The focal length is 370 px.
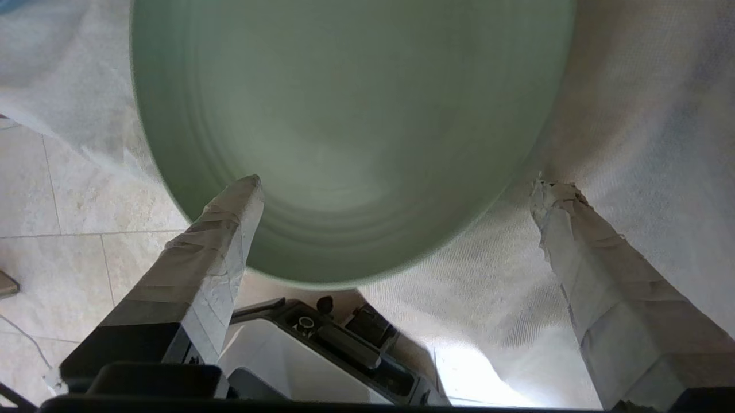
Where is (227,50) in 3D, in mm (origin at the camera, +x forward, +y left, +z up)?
(171, 66, 73)

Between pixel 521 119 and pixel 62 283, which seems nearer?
pixel 521 119

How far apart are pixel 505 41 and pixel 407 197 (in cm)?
6.2

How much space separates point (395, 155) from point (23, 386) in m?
1.840

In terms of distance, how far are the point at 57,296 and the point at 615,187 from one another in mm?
1501

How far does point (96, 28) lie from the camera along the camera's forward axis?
0.211 m

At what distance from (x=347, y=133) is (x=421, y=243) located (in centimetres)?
5.5

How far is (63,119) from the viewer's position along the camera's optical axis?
0.793 ft

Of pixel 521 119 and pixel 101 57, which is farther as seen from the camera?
pixel 101 57

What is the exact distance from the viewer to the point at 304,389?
1.621 ft

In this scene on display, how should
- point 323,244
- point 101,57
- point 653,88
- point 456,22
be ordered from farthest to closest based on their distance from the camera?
point 101,57, point 323,244, point 456,22, point 653,88

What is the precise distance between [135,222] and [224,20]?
0.961 meters

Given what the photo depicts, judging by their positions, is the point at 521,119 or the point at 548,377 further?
the point at 548,377

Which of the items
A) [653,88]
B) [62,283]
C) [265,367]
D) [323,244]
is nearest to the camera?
[653,88]

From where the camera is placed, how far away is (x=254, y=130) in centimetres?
17.2

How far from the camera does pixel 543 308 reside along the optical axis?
0.139 m

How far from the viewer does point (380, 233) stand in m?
0.144

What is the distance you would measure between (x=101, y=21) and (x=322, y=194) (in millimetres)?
172

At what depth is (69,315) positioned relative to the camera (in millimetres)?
1136

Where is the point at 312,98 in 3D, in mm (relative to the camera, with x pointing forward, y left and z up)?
(154, 24, 45)

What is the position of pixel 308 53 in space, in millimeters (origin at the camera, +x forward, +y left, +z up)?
(150, 25, 62)

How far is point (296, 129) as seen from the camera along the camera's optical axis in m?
0.161

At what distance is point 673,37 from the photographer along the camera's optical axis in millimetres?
99
